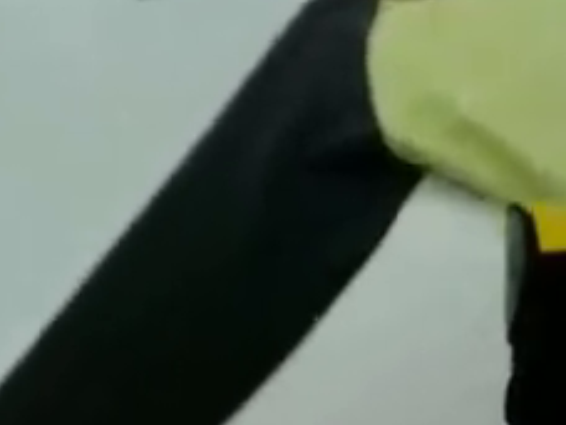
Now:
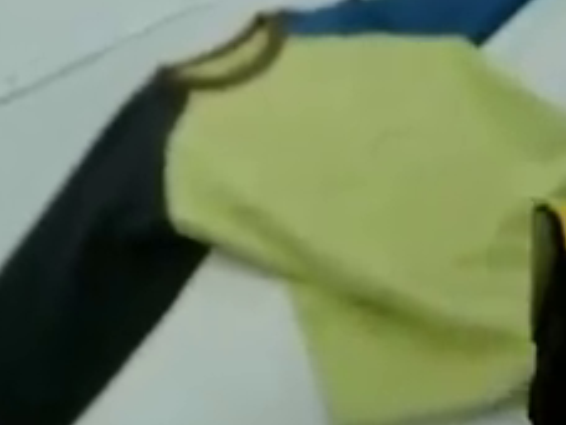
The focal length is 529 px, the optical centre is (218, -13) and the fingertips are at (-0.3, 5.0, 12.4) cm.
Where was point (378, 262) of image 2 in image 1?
out of view
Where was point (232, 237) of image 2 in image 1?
[447, 153]
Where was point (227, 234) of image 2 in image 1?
[442, 150]
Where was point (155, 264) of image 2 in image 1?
[360, 181]
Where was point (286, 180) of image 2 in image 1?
[501, 97]
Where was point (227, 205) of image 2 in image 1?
[440, 117]
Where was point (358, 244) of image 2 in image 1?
out of view
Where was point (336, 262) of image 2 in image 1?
[565, 189]
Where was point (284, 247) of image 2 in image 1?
[506, 168]
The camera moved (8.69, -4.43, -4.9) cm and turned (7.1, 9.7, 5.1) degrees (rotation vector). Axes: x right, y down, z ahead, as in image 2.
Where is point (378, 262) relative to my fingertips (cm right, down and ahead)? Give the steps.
Same point in image 1: out of view, so can't triangulate
Depth by eye ≈ 28.2 cm
Right of the camera ≈ 9.8 cm
Down from the camera ≈ 16.8 cm
From the fingertips = (right, down, depth) - fingertips = (9.8, 16.8, 28.2) - (-0.3, 5.0, 12.4) = (10.1, 11.8, 15.8) cm
Would closing now pinch that exact spot? no
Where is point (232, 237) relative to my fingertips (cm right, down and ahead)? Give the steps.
Same point in image 1: (447, 153)
Lens distortion: too large to triangulate
Depth by eye ≈ 31.5 cm
Right of the camera ≈ 0.9 cm
Down from the camera ≈ 16.1 cm
From the fingertips = (right, down, depth) - fingertips = (0.9, 16.1, 31.5) - (-0.3, 5.0, 12.4) = (1.2, 11.1, 19.1) cm
Would closing now pinch that exact spot? no
